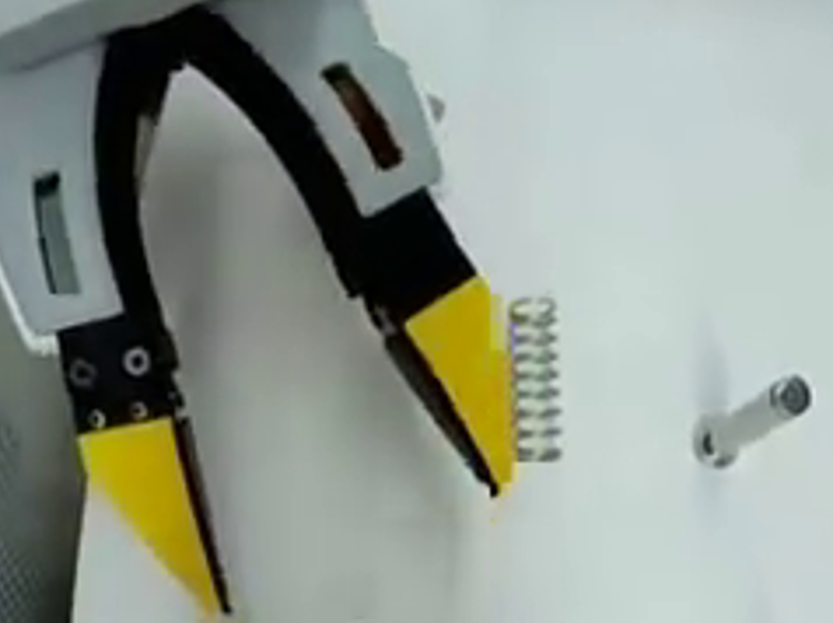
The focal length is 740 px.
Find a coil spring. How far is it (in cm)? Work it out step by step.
Location: (537, 365)
Endpoints: (530, 298), (540, 459)
Size in pixels = √((540 − 530)² + (459 − 298)²) = 161 px
Physical size ≈ 5.4 cm
Distance from the camera = focal length × physical size ÷ size in pixels = 740 × 5.4 ÷ 161 = 24.8 cm
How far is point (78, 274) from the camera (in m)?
0.146
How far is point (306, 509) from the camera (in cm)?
22.8
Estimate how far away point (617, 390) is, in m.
0.233
